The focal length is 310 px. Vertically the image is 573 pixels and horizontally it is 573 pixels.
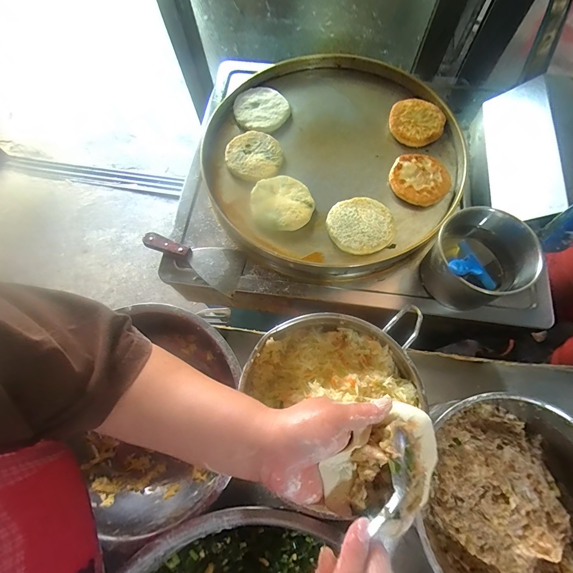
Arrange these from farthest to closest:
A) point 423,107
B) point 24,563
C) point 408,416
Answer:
1. point 423,107
2. point 408,416
3. point 24,563

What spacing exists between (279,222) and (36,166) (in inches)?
64.99

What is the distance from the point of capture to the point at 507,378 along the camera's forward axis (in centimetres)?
45.2

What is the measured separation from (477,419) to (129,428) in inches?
16.27

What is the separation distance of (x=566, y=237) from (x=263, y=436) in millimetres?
542

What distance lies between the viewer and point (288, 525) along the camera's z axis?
0.317 meters

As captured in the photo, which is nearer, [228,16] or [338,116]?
[338,116]

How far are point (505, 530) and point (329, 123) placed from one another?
71.9 centimetres

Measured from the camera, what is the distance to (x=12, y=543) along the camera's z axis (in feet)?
0.629

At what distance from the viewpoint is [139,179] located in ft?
4.984

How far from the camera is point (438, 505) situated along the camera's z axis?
1.195ft

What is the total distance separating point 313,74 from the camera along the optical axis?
0.705 m

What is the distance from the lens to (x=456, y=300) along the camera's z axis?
541mm

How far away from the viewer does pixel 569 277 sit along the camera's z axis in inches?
40.27

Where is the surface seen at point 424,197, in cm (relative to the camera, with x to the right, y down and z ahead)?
(26.1, -16.9, 59.0)

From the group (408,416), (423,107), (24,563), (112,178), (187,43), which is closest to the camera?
(24,563)

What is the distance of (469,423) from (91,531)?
1.413ft

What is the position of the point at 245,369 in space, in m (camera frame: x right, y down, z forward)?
(-0.046, 0.094, 0.353)

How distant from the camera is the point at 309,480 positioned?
0.261m

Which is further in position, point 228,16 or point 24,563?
point 228,16

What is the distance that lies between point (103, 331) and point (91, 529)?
171 mm

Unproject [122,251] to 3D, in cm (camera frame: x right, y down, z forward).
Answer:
(-71.9, -15.2, 136.2)
